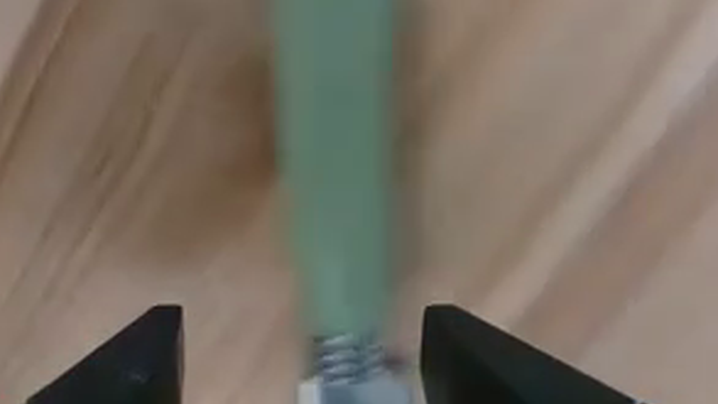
Input: Estimate depth: point (574, 317). Measure in cm. Digits only.
Output: 13.4
Input: I'm wondering how far point (574, 317) is from point (381, 329). Measure in cm. Digits only.
Output: 3.1
Input: Could you estimate how far point (381, 329) is from the camera? Measure in cm. Digits only.
Output: 12.9
Input: How far is point (136, 62) from point (309, 148)? Measure in cm. Digits only.
Output: 2.9
Input: Distance of point (322, 40) relative to point (224, 113)? Measure in cm. Digits only.
Output: 1.8
Input: Please tell me the depth of point (136, 62) as seen from the camera. Measure in cm. Digits only.
Output: 11.4
Input: How far away from the viewer does point (322, 40) sit? Measure in cm. Digits only.
Output: 11.5
